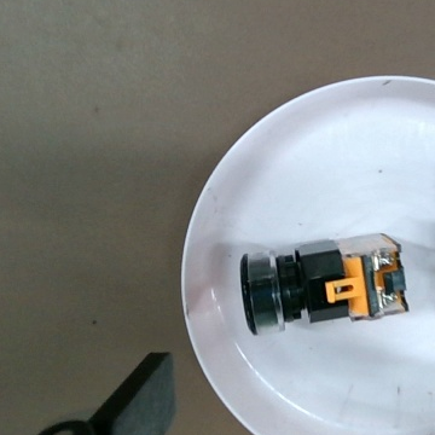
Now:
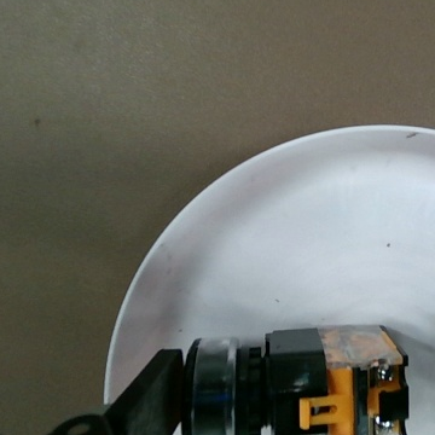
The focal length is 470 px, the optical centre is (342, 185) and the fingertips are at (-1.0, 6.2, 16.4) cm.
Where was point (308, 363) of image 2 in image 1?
[328, 258]
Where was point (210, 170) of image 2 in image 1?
[235, 130]
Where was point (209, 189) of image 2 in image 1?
[237, 143]
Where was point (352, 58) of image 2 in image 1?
[334, 28]
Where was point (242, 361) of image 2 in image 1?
[280, 265]
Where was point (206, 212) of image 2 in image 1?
[237, 161]
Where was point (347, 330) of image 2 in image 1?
[356, 239]
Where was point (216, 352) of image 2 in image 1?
[261, 259]
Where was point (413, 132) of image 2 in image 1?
[388, 80]
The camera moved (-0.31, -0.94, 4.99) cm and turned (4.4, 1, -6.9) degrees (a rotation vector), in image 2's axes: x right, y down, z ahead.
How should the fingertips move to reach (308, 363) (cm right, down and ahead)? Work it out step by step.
In image 1: (328, 258)
Lens distortion: small
Corrected for the turn = (328, 258) rotated by (-4.4, -1, 6.9) degrees = (309, 293)
Disparity in y = 293 - 363 = -70 px
Pixels from centre = 293 - 185 = 108 px
Depth = (focal length * move down - pixels from centre * move ahead) / disparity = (470 * (-0.94) - 108 * 4.99) / (-70) = (-441.8 - 538.92) / (-70) = -980.72 / (-70) = 14.0 cm
Right of the camera = (x - centre x) * depth / focal length = (308 - 342) * 14.0 / 470 = -1.0 cm
Down from the camera = (y - centre y) * depth / focal length = (363 - 185) * 14.0 / 470 = 5.3 cm
Offset = (right, down, depth) - fingertips = (-1.0, 5.3, 14.0) - (-1.0, 6.2, 16.4) = (0.0, -0.9, -2.4) cm
Between the fingers? maybe
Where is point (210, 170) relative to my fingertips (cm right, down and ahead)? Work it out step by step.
In image 1: (235, 130)
Lens distortion: small
Corrected for the turn = (235, 130) rotated by (-4.4, -1, 6.9) degrees = (232, 153)
Disparity in x = 232 - 210 = 22 px
Pixels from centre = 232 - 342 = -110 px
Depth = (focal length * move right - pixels from centre * move ahead) / disparity = (470 * (-0.31) - (-110) * 4.99) / 22 = (-145.7 - (-548.9)) / 22 = 403.2 / 22 = 18.3 cm
Right of the camera = (x - centre x) * depth / focal length = (210 - 342) * 18.3 / 470 = -5.1 cm
Down from the camera = (y - centre y) * depth / focal length = (170 - 185) * 18.3 / 470 = -0.6 cm
Offset = (right, down, depth) - fingertips = (-5.1, -0.6, 18.3) - (-1.0, 6.2, 16.4) = (-4.1, -6.8, 1.9) cm
Between the fingers? no
